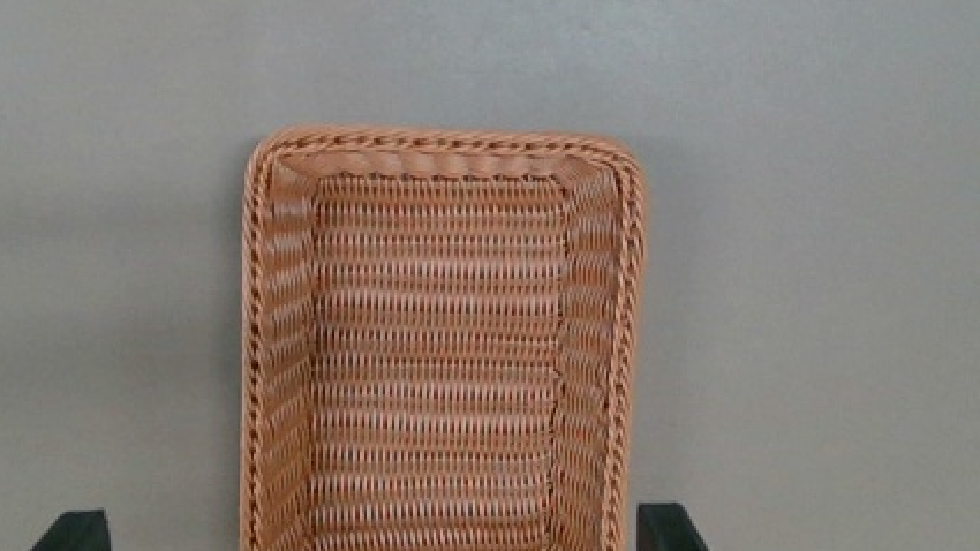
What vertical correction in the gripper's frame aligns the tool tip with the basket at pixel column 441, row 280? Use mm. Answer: down 47
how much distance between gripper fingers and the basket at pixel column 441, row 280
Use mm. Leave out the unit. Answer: 439
